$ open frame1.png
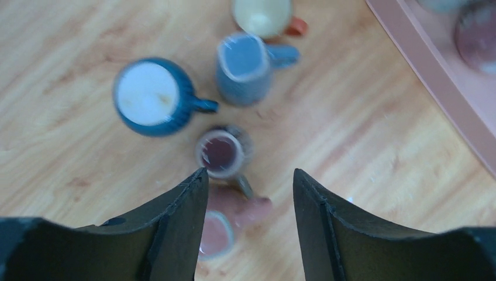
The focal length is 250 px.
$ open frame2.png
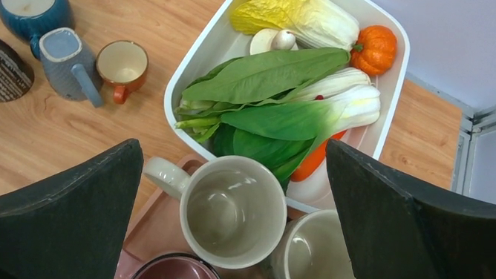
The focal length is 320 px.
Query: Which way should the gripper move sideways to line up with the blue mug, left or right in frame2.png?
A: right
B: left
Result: B: left
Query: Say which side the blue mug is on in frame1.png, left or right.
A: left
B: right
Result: A: left
